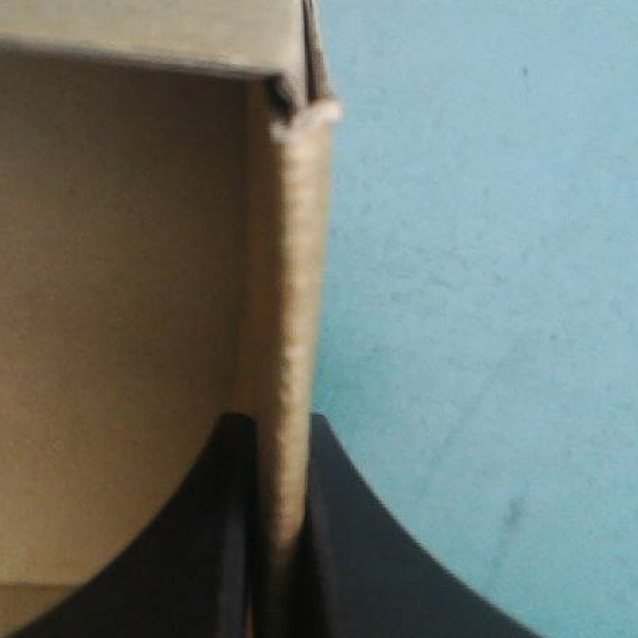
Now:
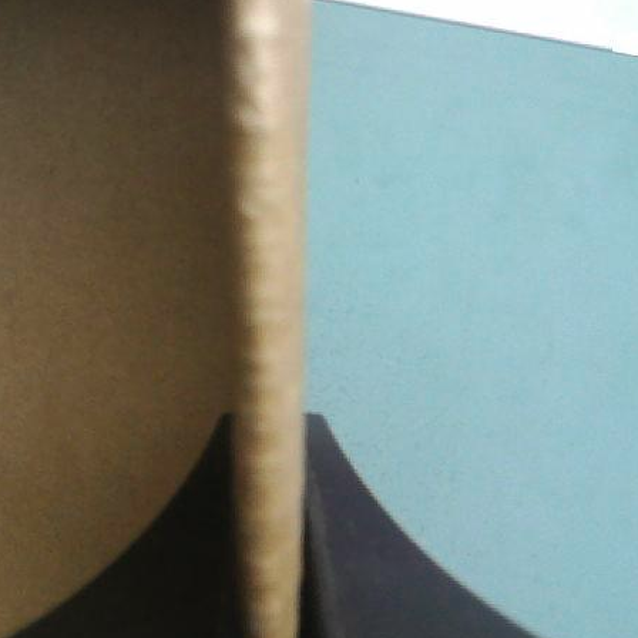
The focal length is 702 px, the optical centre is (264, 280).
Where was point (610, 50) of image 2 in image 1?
out of view
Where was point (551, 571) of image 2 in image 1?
out of view
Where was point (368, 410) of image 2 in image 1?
out of view
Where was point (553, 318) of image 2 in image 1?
out of view
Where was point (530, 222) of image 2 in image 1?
out of view
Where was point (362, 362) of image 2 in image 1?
out of view
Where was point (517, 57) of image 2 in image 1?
out of view
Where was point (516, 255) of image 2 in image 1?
out of view
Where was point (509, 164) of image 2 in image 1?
out of view
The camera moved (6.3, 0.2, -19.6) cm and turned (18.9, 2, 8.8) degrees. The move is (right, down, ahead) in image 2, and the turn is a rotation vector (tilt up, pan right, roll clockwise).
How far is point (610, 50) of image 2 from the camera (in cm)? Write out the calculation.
Match in image 1: out of view, so can't triangulate
Depth ≈ 50.8 cm
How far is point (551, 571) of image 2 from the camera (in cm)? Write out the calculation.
Match in image 1: out of view, so can't triangulate
Depth ≈ 39.7 cm
